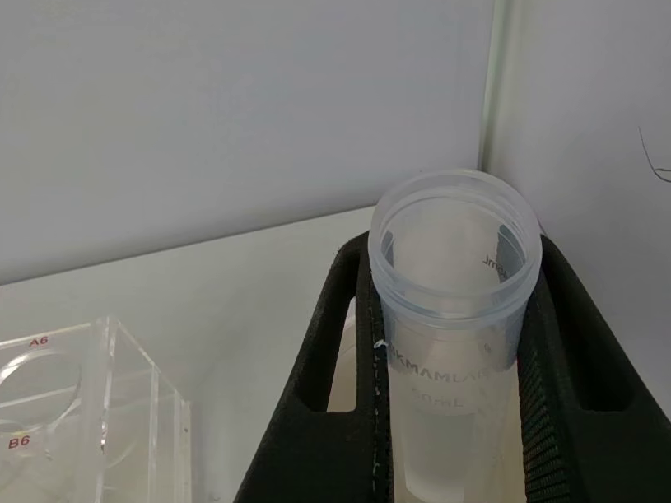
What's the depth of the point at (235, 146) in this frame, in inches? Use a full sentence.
In this image, the depth of the point at (235, 146) is roughly 11.2in.
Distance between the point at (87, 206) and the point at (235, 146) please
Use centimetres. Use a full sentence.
The 3D distance between the point at (87, 206) and the point at (235, 146) comes to 8.3cm.
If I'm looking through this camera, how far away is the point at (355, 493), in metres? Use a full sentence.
From the lens, the point at (355, 493) is about 0.070m away.
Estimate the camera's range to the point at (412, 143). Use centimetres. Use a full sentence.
Along the camera's viewing axis, the point at (412, 143) is 30.4cm out.
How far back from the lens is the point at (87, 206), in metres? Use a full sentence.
The point at (87, 206) is at a depth of 0.294m.
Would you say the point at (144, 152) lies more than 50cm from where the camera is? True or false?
False.
